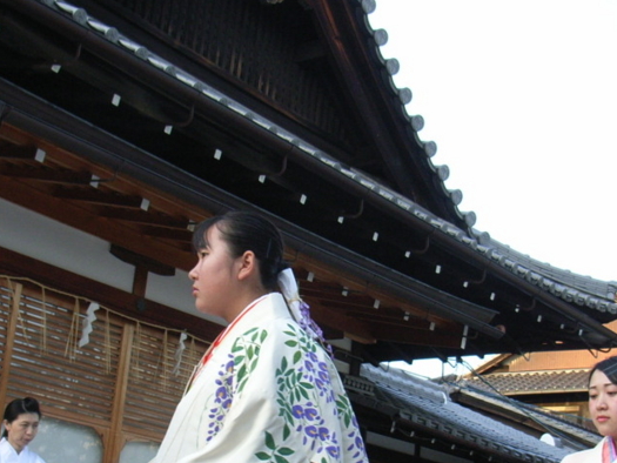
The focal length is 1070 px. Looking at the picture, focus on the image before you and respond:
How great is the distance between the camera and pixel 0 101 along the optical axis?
546 centimetres

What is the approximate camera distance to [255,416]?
2.36 metres

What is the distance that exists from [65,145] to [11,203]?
1156mm

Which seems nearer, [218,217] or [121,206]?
[218,217]

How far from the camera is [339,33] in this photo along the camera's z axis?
9642 mm

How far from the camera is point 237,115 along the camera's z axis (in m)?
6.36

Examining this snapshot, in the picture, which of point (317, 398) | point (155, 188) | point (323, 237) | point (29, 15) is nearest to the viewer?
point (317, 398)

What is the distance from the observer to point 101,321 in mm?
7296

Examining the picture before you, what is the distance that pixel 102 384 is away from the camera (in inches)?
284

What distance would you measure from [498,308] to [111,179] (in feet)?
16.0

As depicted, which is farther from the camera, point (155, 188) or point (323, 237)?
point (323, 237)

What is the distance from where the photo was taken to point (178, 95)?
20.4ft

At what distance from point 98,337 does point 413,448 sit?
558 centimetres

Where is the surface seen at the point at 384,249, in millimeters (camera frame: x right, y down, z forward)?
(626, 153, 8804)

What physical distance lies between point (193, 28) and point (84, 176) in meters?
2.60

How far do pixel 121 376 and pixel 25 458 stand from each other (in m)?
1.42

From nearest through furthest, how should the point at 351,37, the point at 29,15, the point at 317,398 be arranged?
the point at 317,398, the point at 29,15, the point at 351,37

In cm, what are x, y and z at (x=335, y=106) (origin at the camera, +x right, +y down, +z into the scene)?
(25, -118, 1020)

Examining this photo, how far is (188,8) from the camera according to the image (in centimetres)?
863

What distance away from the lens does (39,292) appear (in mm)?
6859

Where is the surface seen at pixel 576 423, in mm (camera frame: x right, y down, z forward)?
(5702, 4095, 22680)

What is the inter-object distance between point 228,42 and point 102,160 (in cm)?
316

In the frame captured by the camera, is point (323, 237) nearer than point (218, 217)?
No
